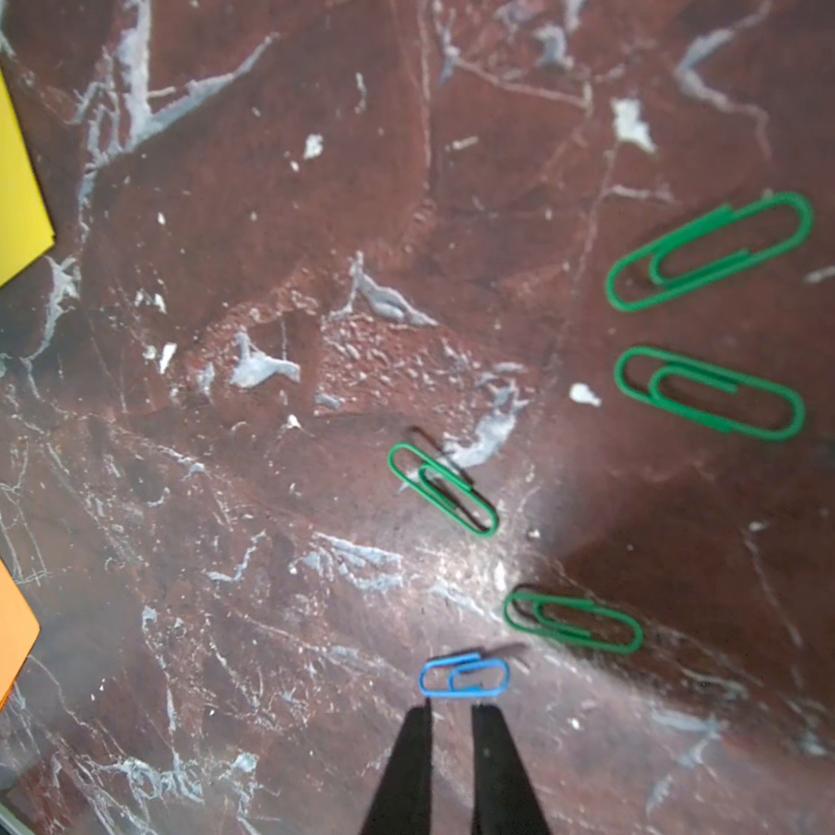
In relation to the blue clip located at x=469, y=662, is the small blue-green paperclip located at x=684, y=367 right or left in the image? Answer: right
to bring the small blue-green paperclip to the blue clip, closer to camera or farther from camera? Answer: farther
For moving the small blue-green paperclip to the blue clip, state the direction in the image: up or down. Answer: down
